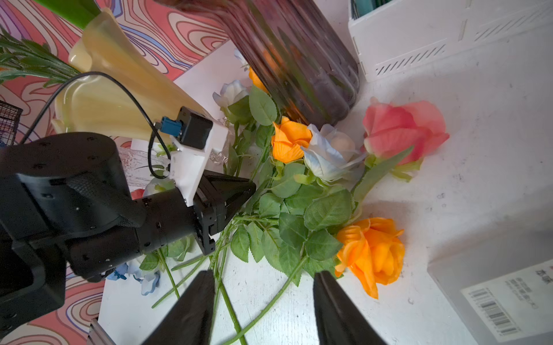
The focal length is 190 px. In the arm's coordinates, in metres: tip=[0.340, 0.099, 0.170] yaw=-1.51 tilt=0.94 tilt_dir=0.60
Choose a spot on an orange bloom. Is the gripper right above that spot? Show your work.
Orange bloom: pixel (371, 253)
Going straight down, the gripper lands at: (337, 261)
Offset right in the picture ≈ 0.031 m
Offset up in the picture ≈ 0.008 m
Picture right, in the arm's axes = (cos(yaw), sin(yaw)) = (cos(-1.51), sin(-1.51)) = (0.061, -0.998)
Picture up, in the arm's axes = (-sin(yaw), cos(yaw)) = (0.998, 0.061)
Move = offset right × picture right + offset up × picture up = 0.031 × (0.061, -0.998) + 0.008 × (0.998, 0.061) = (0.010, -0.030) m
Target = tip + move = (0.340, 0.099) + (0.010, -0.030) = (0.350, 0.069) m
Distance to move = √(0.010² + (-0.030)²) = 0.032 m
Lined up (within 0.02 m)? 0.032 ≥ 0.02, so no
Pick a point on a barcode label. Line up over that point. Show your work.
Barcode label: pixel (490, 304)
Going straight down, the gripper lands at: (337, 261)
Offset right in the picture ≈ 0.100 m
Offset up in the picture ≈ -0.022 m
Picture right, in the arm's axes = (cos(yaw), sin(yaw)) = (cos(-1.51), sin(-1.51)) = (0.061, -0.998)
Picture up, in the arm's axes = (-sin(yaw), cos(yaw)) = (0.998, 0.061)
Move = offset right × picture right + offset up × picture up = 0.100 × (0.061, -0.998) + (-0.022) × (0.998, 0.061) = (-0.016, -0.101) m
Target = tip + move = (0.340, 0.099) + (-0.016, -0.101) = (0.324, -0.002) m
Distance to move = √((-0.016)² + (-0.101)²) = 0.102 m
Already lined up (within 0.02 m)? 0.102 ≥ 0.02, so no
